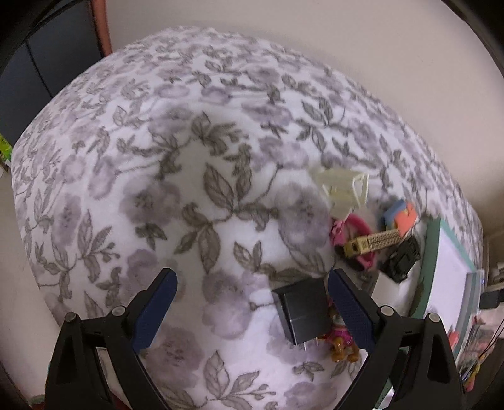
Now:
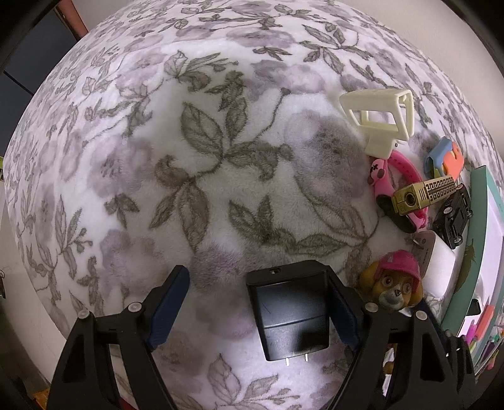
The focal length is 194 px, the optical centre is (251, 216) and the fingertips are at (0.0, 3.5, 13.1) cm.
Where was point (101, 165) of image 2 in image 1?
[135, 196]
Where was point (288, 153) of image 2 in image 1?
[276, 213]
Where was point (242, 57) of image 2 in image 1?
[252, 131]
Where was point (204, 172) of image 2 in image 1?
[219, 220]
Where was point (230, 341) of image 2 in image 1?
[225, 340]
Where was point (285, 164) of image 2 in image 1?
[273, 221]
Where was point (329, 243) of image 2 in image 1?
[298, 275]
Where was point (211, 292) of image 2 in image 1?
[216, 302]
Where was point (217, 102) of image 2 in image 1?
[231, 169]
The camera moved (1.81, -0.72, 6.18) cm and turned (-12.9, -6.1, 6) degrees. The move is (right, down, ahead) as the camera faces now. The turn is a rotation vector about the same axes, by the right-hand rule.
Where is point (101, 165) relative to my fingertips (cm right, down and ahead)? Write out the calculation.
Same point in image 1: (135, 196)
Lens distortion: too large to triangulate
Depth by eye ≈ 12.6 cm
Right of the camera ≈ -12.9 cm
Down from the camera ≈ -4.5 cm
Offset = (right, down, depth) - fingertips = (-12.9, -4.5, 12.6) - (0.0, 3.5, 13.1) = (-12.9, -8.0, -0.5) cm
Between the fingers? no
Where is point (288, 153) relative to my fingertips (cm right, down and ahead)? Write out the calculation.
Same point in image 1: (276, 213)
Lens distortion: too large to triangulate
Depth by eye ≈ 12.5 cm
Right of the camera ≈ 2.5 cm
Down from the camera ≈ -4.3 cm
Offset = (right, down, depth) - fingertips = (2.5, -4.3, 12.5) - (0.0, 3.5, 13.1) = (2.5, -7.8, -0.6) cm
Between the fingers? no
